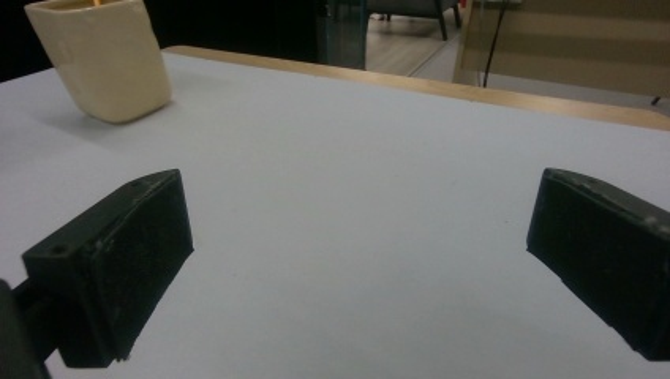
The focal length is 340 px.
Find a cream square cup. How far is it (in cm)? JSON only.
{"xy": [97, 37], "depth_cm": 31.2}
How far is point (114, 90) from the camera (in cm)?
34.1
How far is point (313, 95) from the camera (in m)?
0.410
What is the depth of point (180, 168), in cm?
29.5
